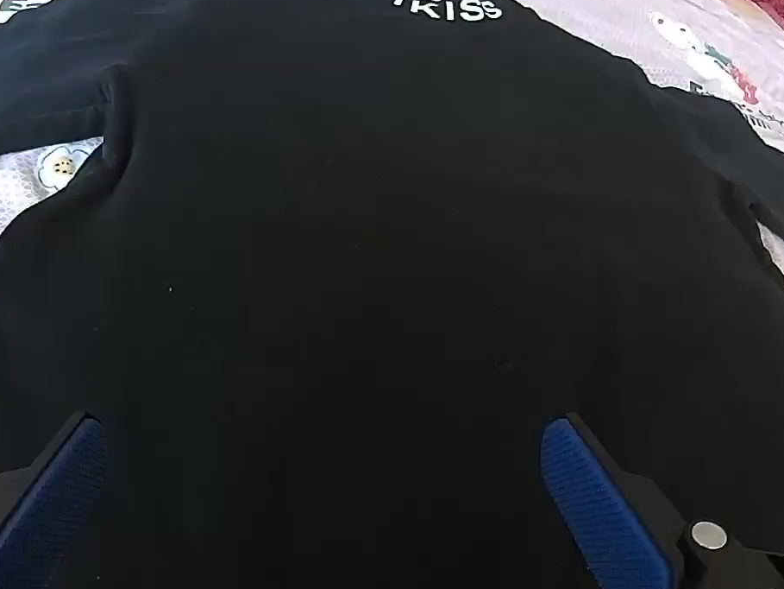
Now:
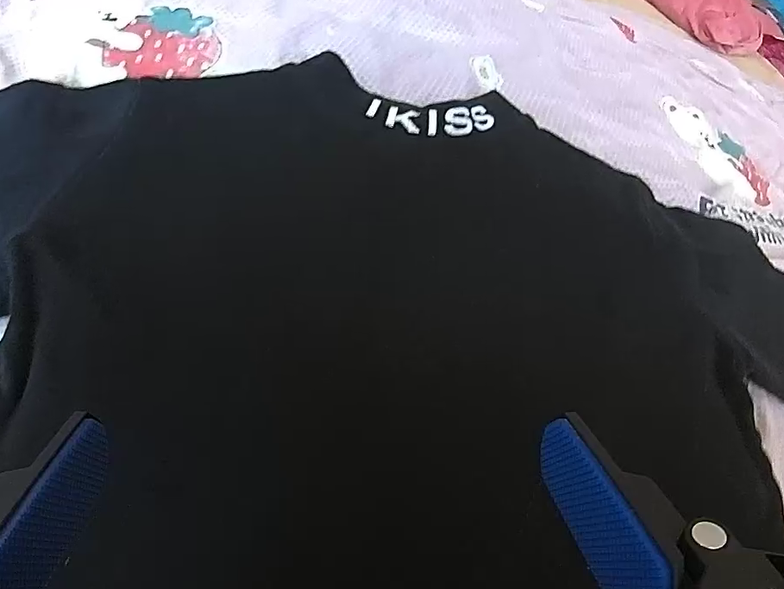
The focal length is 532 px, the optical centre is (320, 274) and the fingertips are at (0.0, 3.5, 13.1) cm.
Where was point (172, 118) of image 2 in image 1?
[231, 2]
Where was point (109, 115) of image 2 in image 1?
[174, 1]
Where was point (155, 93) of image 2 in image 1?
out of view
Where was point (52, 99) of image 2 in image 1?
out of view
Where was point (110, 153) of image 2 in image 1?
[184, 20]
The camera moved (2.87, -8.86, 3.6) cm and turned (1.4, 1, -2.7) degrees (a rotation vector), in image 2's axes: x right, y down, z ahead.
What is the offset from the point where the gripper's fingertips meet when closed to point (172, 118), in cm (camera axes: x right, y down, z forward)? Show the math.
Same point in image 1: (231, 2)
Lens distortion: too large to triangulate
Depth by eye: about 28.0 cm
Right of the camera: about -8.2 cm
Down from the camera: about -8.7 cm
From the fingertips = (right, down, depth) - fingertips = (-8.2, -8.7, 28.0) - (0.0, 3.5, 13.1) = (-8.2, -12.2, 14.9) cm
Is that point where the fingertips would close? no
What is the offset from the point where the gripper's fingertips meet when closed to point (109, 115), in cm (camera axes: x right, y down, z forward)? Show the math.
Same point in image 1: (174, 1)
Lens distortion: too large to triangulate
Depth by eye: about 27.4 cm
Right of the camera: about -11.9 cm
Down from the camera: about -8.9 cm
From the fingertips = (right, down, depth) - fingertips = (-11.9, -8.9, 27.4) - (0.0, 3.5, 13.1) = (-11.9, -12.4, 14.3) cm
Is that point where the fingertips would close? no
